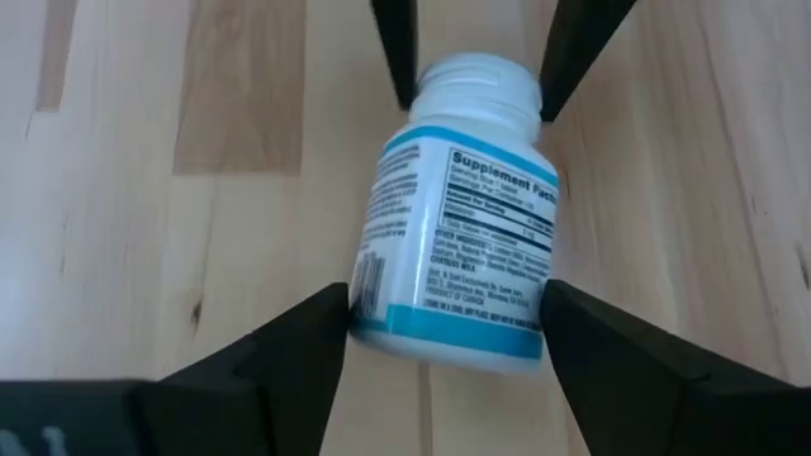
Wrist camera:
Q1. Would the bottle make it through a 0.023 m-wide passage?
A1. no

